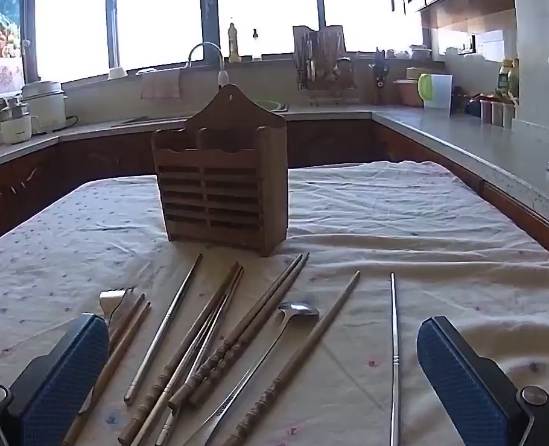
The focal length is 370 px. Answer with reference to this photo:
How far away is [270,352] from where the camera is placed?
0.835ft

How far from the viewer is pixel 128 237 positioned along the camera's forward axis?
0.460 metres

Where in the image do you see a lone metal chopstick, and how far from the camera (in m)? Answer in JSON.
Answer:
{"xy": [396, 375], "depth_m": 0.220}

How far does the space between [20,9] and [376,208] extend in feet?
8.796

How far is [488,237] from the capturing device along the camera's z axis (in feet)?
1.303

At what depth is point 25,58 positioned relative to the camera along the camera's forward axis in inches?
76.50

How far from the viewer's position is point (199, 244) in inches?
17.08

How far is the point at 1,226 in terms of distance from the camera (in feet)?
3.676

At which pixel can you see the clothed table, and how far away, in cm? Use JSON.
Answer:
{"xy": [464, 242], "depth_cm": 38.7}

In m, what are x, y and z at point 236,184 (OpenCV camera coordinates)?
(-0.039, -0.040, 0.386)

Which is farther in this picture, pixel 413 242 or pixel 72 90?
pixel 72 90

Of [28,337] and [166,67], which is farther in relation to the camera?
[166,67]

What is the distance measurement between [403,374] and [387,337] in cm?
4.2

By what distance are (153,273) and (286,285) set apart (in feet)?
0.464

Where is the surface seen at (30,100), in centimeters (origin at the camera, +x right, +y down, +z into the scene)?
(-131.6, -65.3, 161.8)

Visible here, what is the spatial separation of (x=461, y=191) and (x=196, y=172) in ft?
1.403

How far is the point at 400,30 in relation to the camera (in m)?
1.868

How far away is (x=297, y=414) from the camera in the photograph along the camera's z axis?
19.9 centimetres
